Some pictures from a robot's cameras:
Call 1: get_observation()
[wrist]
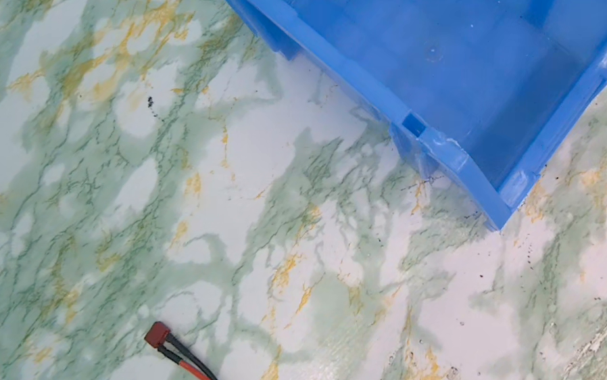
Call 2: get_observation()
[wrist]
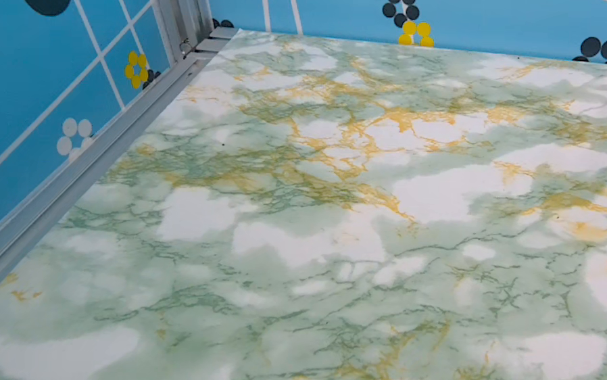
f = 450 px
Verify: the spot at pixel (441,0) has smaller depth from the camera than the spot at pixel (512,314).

no

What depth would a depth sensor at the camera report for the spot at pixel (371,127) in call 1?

34 centimetres

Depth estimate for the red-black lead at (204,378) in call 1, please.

34 centimetres

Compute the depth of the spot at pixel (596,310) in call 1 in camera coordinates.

28 centimetres

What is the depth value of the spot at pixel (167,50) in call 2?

49 centimetres

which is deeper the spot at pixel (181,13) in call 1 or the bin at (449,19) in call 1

the spot at pixel (181,13) in call 1

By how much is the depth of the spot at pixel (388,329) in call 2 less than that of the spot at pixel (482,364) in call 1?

8 centimetres

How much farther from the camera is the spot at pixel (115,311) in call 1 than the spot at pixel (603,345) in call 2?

18 centimetres

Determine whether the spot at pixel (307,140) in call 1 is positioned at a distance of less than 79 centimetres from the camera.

yes

